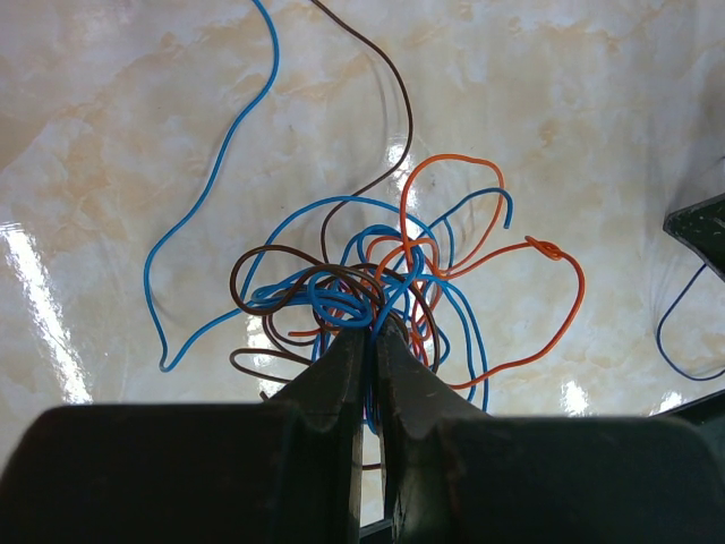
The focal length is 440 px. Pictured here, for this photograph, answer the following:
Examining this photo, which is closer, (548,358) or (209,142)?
(209,142)

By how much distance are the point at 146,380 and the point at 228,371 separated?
1.46 inches

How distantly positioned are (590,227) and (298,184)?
17.7 centimetres

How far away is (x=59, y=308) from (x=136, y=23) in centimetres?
12.4

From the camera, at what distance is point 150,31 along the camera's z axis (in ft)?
0.59

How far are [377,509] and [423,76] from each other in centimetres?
24.3

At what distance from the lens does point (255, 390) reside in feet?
0.74

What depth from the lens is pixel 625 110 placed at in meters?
0.26

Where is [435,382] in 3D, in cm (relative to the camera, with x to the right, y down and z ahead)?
(1.4, 2.3, 9.2)

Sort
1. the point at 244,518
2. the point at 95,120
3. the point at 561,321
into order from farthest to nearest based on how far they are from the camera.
the point at 561,321 > the point at 95,120 > the point at 244,518

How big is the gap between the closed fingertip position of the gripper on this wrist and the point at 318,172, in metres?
0.09

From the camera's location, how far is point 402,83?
8.43 inches

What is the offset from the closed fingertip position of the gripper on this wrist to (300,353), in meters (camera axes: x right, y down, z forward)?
(-0.036, 0.022, 0.079)

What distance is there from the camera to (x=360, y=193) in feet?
0.72

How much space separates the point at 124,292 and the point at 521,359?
221 mm

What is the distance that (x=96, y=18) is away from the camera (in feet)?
0.57

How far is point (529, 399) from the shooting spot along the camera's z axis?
0.28 metres

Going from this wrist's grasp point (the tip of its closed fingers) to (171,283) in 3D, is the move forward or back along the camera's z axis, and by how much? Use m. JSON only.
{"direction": "forward", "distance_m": 0.053}

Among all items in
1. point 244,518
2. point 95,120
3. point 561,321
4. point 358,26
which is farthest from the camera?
point 561,321

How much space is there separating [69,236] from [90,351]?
5.2cm

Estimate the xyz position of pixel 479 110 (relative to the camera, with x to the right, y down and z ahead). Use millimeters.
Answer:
(58, -84, 229)

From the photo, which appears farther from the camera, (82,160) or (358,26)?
(358,26)

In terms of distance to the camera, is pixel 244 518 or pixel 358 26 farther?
pixel 358 26

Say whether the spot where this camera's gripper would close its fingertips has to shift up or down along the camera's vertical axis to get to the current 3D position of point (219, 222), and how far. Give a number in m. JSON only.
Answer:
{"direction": "up", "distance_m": 0.042}

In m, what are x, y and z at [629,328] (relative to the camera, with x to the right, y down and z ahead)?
(0.173, 0.037, 0.291)

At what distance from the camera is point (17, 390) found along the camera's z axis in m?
0.19

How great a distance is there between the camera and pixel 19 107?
0.563ft
